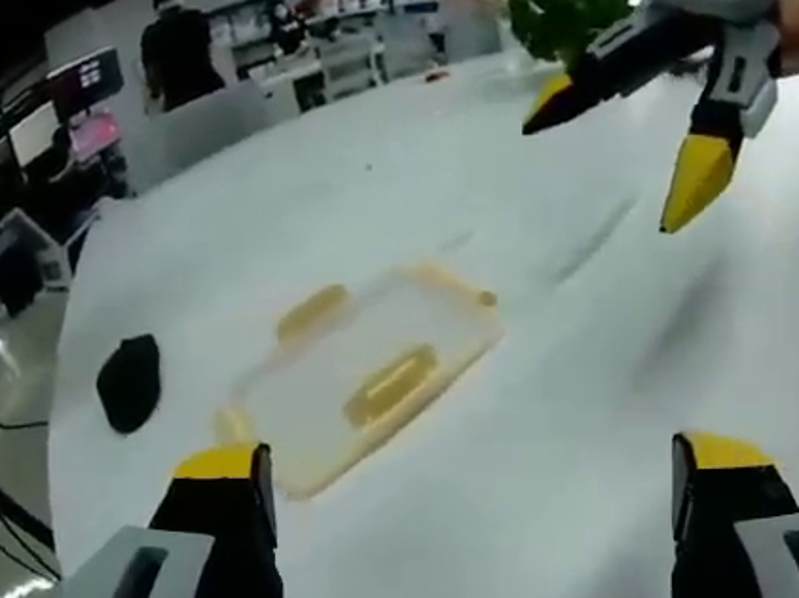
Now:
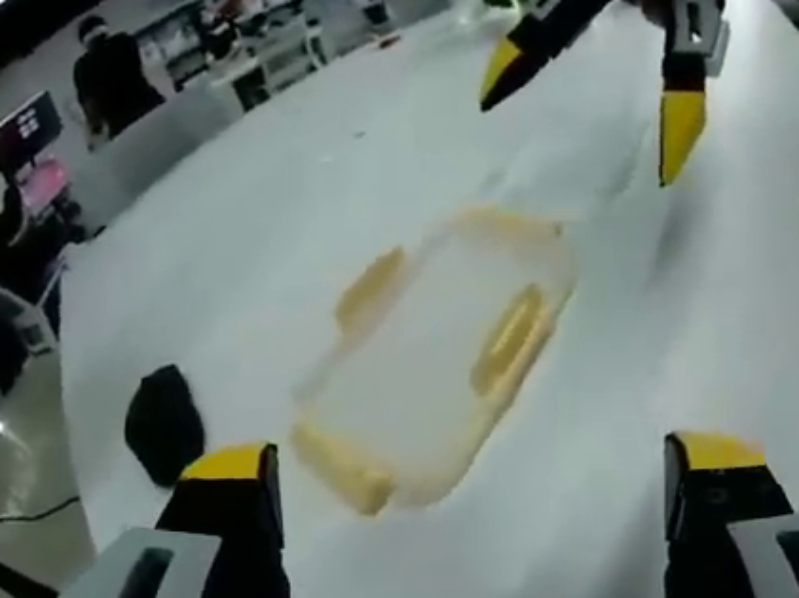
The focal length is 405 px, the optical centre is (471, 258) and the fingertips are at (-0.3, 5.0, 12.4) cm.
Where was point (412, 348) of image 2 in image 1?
[327, 375]
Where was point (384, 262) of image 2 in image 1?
[324, 297]
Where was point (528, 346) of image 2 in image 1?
[414, 398]
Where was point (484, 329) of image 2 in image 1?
[368, 373]
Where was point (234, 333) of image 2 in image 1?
[208, 322]
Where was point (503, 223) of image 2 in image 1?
[444, 283]
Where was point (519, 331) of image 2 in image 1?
[401, 383]
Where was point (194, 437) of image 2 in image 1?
[152, 398]
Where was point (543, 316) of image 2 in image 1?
[433, 376]
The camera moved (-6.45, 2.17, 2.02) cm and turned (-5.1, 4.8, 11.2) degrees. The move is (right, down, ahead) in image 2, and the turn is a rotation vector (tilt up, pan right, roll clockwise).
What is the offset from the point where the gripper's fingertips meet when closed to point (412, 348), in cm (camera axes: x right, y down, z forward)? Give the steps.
Same point in image 1: (327, 375)
Lens distortion: too large to triangulate
Depth by eye ≈ 22.2 cm
Right of the camera ≈ -3.3 cm
Down from the camera ≈ 5.1 cm
From the fingertips = (right, down, depth) − fingertips = (-3.3, 5.1, 22.2) − (-0.3, 5.0, 12.4) = (-3.0, 0.1, 9.8) cm
Between the fingers? no
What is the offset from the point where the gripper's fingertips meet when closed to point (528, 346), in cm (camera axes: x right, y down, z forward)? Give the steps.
Same point in image 1: (414, 398)
Lens distortion: small
Corrected for the turn = (414, 398) rotated by (5.1, -4.8, -11.2) degrees = (406, 372)
Parallax in x = 406 − 528 = -122 px
Pixels from centre = 406 − 471 = -65 px
Depth = (focal length × move right − pixels from centre × move ahead) / parallax = (405 × (-6.45) − (-65) × 2.02) / (-122) = (-2612.25 − (-131.3)) / (-122) = -2480.95 / (-122) = 20.3 cm
Right of the camera ≈ 3.0 cm
Down from the camera ≈ 4.5 cm
From the fingertips = (right, down, depth) − fingertips = (3.0, 4.5, 20.3) − (-0.3, 5.0, 12.4) = (3.3, -0.5, 7.9) cm
Between the fingers? no
